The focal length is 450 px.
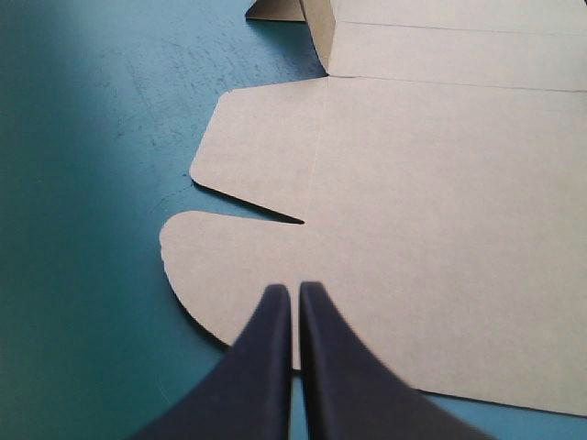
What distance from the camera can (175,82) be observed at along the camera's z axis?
1.344 feet

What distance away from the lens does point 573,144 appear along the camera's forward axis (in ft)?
1.184

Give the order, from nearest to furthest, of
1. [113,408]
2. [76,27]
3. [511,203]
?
[113,408] → [511,203] → [76,27]

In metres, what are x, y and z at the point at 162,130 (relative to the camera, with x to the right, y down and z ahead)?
(-0.102, -0.054, 0.367)

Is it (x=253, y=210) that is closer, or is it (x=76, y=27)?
(x=253, y=210)

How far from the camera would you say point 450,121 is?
0.378 metres

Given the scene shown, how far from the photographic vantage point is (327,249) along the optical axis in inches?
11.60

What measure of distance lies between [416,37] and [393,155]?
176 mm

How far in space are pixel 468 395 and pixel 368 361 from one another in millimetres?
193

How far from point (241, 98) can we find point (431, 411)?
0.356 m

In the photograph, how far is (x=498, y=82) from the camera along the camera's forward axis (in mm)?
413

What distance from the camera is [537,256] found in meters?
0.294

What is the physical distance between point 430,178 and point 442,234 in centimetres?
5.1

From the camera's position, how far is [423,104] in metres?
0.392

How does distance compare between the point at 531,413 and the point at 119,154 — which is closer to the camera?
the point at 531,413

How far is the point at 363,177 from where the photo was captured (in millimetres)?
337

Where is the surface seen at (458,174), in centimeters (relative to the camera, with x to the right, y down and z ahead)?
(12.5, -1.7, 33.9)

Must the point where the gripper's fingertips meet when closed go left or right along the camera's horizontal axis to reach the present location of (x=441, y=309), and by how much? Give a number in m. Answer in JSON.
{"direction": "right", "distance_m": 0.088}

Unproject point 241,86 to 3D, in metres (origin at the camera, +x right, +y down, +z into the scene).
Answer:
(-0.043, -0.100, 0.407)

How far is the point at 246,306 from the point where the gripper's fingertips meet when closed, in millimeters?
154

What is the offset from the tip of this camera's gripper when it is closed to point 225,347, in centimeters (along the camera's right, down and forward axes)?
(-3.7, 5.2, 13.3)

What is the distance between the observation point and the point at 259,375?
0.247 feet

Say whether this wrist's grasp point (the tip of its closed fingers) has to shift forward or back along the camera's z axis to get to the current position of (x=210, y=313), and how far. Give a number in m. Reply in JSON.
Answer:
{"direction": "forward", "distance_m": 0.144}

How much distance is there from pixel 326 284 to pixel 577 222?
18.0 cm

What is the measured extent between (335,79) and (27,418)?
33.6 cm

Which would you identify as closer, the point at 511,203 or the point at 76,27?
the point at 511,203

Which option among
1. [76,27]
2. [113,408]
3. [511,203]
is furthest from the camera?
[76,27]
